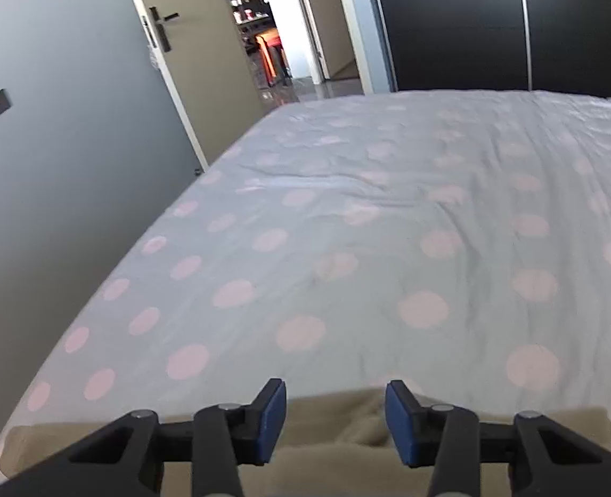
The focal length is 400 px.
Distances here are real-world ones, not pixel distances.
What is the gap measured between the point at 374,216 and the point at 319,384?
361mm

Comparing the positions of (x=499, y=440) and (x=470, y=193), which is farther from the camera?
(x=470, y=193)

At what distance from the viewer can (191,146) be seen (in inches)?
78.84

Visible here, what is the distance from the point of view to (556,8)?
1.449 m

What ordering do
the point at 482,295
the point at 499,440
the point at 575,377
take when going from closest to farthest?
the point at 499,440 < the point at 575,377 < the point at 482,295

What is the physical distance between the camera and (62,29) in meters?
1.252

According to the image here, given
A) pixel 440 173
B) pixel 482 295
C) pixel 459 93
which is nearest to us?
pixel 482 295

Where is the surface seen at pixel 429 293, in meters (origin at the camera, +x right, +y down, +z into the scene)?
(0.181, 0.064, 0.565)

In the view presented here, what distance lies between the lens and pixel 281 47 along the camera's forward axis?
11.213ft

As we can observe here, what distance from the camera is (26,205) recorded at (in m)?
1.267

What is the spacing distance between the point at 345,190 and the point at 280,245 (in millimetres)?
201

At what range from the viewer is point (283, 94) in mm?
3295

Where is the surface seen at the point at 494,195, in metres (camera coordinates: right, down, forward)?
(0.357, -0.108, 0.702)

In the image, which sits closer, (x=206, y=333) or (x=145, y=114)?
(x=206, y=333)

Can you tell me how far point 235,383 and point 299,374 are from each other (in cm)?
9.4

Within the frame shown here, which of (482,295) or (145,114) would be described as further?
(145,114)

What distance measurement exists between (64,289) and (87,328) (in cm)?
87.2

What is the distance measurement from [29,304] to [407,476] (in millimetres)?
1541

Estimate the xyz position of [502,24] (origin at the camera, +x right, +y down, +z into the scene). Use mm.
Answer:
(972, -1199, 1652)

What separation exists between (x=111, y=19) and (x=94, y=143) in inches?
23.34

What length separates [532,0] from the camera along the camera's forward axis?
1487mm

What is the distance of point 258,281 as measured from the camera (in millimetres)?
697

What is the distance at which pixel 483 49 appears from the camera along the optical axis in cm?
179.0
